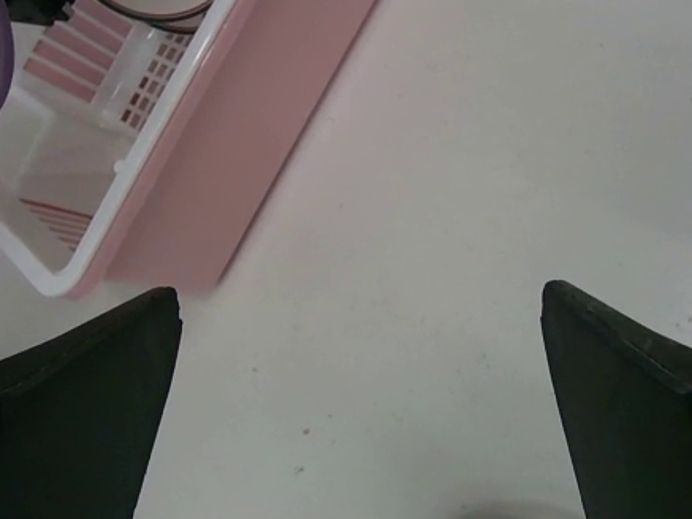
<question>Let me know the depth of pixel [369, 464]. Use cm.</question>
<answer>About 43.4 cm</answer>
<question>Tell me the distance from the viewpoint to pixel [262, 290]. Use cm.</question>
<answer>About 52.4 cm</answer>
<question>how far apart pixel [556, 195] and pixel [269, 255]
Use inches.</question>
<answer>About 9.4 in</answer>
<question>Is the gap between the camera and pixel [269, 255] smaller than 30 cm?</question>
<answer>No</answer>
